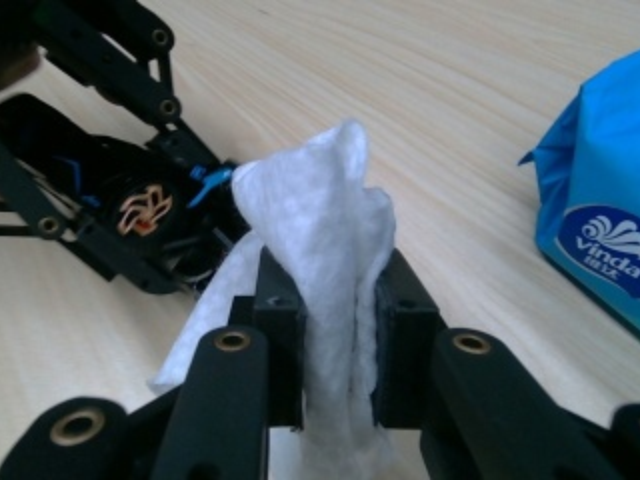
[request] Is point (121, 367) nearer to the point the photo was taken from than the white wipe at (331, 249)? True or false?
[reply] false
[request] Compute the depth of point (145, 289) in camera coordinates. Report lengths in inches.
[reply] Roughly 5.9 in from the viewpoint.
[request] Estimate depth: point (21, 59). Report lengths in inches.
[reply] Its depth is about 5.5 in.
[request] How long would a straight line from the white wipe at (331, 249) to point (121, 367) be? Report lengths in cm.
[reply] Approximately 12.3 cm.
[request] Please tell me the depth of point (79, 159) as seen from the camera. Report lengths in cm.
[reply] Roughly 14.4 cm.
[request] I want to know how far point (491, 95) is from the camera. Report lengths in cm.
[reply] Around 23.8 cm.
